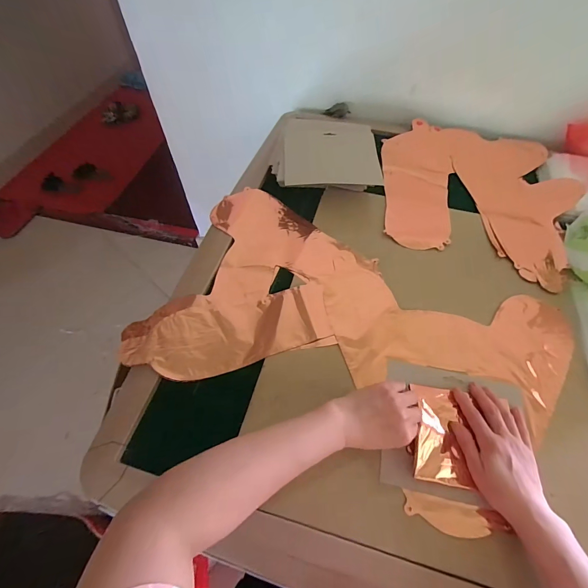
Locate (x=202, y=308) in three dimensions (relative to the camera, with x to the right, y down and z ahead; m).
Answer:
(-0.150, 0.022, 0.535)

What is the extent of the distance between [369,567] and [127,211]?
1700mm

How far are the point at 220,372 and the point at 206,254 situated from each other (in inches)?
8.66

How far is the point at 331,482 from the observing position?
408 mm

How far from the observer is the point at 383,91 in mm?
803

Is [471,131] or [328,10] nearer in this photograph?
[328,10]

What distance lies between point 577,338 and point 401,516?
393mm

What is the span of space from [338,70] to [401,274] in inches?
22.82

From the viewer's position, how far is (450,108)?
78.0cm

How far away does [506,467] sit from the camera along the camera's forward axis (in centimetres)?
38.1

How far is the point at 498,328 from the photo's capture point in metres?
0.513

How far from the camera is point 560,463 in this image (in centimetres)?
42.1

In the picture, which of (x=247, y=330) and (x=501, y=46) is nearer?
(x=247, y=330)

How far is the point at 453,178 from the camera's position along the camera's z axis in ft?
2.365

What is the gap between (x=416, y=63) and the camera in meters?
0.750

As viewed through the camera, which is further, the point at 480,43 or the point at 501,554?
the point at 480,43

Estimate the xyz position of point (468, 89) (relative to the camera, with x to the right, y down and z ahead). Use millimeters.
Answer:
(414, -487, 741)

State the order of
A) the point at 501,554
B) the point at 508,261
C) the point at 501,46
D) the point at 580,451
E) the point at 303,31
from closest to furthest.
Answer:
the point at 501,554 → the point at 580,451 → the point at 508,261 → the point at 501,46 → the point at 303,31

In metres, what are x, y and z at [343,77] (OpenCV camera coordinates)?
(0.125, -0.555, 0.803)

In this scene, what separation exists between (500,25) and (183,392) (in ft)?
3.076

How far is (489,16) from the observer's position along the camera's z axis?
64.9 centimetres

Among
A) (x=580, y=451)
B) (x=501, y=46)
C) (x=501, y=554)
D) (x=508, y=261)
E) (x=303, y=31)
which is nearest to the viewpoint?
(x=501, y=554)

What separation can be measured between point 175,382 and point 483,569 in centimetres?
43.6
